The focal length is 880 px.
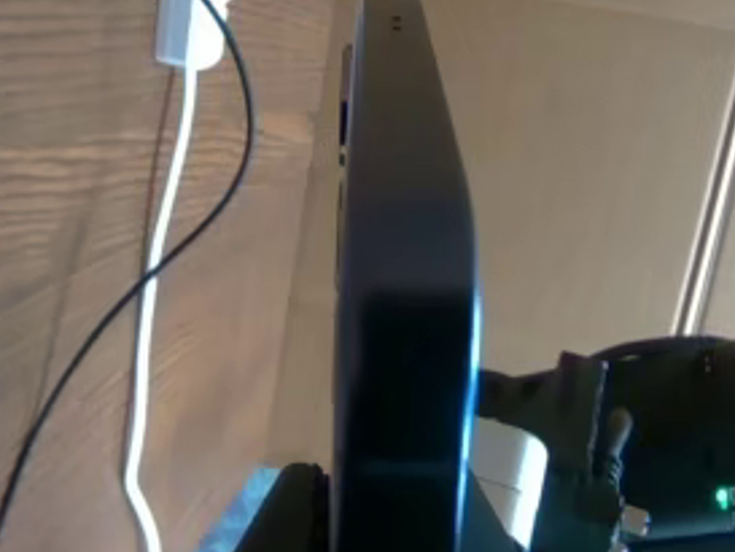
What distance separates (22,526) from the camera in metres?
0.52

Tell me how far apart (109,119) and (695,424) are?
1.209 feet

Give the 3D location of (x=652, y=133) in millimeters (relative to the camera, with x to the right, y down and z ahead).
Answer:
(295, -148, 901)

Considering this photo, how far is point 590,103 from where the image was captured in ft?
2.97

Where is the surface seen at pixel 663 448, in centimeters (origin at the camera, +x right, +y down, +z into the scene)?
(8.8, 5.1, 26.7)

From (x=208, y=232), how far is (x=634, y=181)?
0.46 metres

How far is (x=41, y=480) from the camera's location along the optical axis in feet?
1.72

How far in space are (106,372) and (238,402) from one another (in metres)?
0.33

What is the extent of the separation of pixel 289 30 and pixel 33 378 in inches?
16.88

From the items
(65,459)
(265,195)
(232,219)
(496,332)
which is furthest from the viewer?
(496,332)

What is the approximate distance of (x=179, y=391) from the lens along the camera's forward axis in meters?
0.72

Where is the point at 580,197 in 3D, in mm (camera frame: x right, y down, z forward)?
(225, -84, 930)

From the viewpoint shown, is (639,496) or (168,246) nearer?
(639,496)

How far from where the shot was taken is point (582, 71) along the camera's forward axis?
0.90m

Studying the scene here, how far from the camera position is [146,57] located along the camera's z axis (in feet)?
1.74

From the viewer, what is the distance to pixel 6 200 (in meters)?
0.42

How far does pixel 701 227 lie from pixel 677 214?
0.03 metres

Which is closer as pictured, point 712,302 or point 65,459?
point 65,459

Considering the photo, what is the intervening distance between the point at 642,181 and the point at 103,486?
607 mm

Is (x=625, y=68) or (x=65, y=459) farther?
(x=625, y=68)

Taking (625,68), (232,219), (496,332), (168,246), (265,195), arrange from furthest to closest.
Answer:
(496,332) → (625,68) → (265,195) → (232,219) → (168,246)

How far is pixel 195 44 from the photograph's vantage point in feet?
1.77

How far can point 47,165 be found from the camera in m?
0.45
